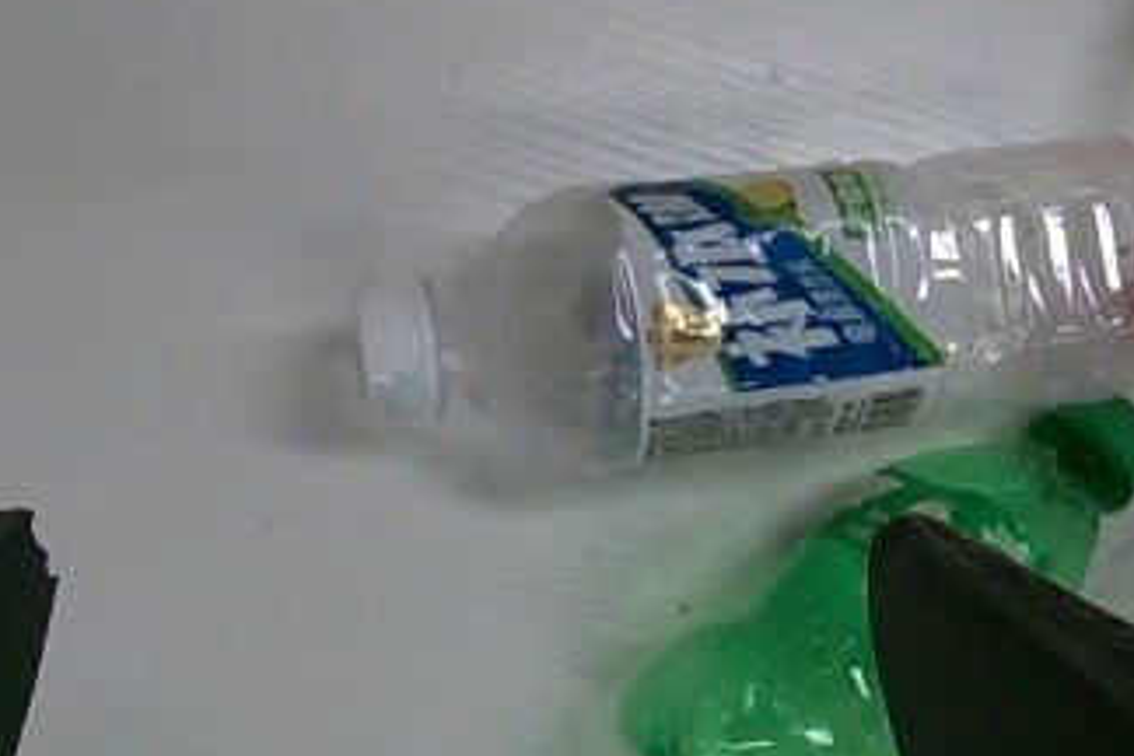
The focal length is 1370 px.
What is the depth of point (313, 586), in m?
0.35
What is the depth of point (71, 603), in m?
0.34
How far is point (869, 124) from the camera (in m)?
0.38
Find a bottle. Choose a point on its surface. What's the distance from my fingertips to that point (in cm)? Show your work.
Where the fingertips would meet: pixel (453, 540), depth ≈ 14.9 cm
Bottle: pixel (694, 316), depth ≈ 29.7 cm
Ahead = object depth − fingertip depth = 29.7 − 14.9 = 14.8 cm
Right of the fingertips ≈ 4.6 cm
Down from the fingertips ≈ -3.2 cm
Total distance = √(ahead² + right² + down²) = √(14.8² + 4.6² + (-3.2)²) = 15.8 cm
